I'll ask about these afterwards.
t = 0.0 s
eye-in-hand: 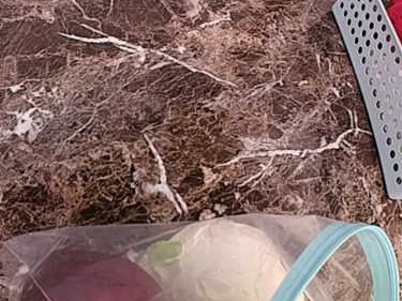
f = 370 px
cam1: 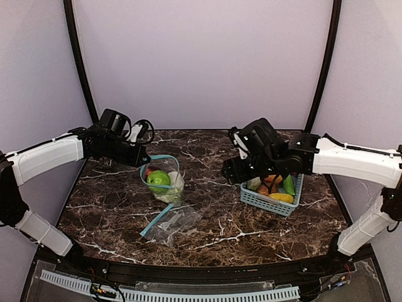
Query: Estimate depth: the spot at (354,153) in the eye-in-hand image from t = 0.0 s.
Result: roughly 375 mm
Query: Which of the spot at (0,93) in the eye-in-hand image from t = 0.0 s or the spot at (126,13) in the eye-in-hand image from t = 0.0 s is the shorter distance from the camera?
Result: the spot at (0,93) in the eye-in-hand image from t = 0.0 s
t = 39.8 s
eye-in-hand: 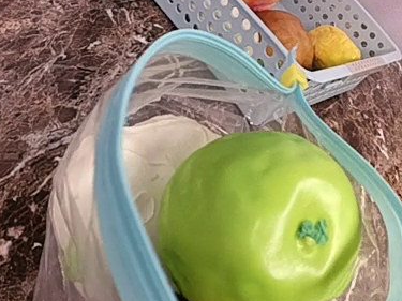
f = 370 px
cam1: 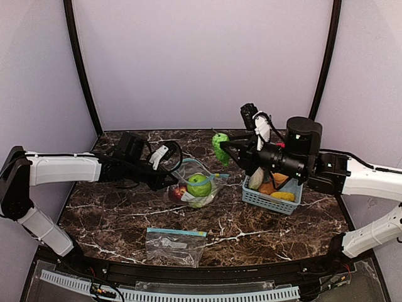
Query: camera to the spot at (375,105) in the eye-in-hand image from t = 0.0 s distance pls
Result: roughly 392 mm
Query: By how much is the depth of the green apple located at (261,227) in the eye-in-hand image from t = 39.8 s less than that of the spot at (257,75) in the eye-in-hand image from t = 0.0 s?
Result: 257 mm
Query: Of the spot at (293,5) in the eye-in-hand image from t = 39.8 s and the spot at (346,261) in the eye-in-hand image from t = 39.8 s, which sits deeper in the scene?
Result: the spot at (293,5) in the eye-in-hand image from t = 39.8 s
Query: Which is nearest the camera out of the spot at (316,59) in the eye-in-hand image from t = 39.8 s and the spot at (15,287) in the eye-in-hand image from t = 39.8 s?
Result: the spot at (15,287) in the eye-in-hand image from t = 39.8 s
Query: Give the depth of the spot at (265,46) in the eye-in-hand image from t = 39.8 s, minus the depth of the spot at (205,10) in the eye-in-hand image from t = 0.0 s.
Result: -103 mm
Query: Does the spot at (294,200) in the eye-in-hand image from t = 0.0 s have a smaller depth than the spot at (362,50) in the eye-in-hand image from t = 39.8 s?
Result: yes
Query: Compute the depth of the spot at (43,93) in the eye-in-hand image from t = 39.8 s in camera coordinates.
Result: roughly 260 mm
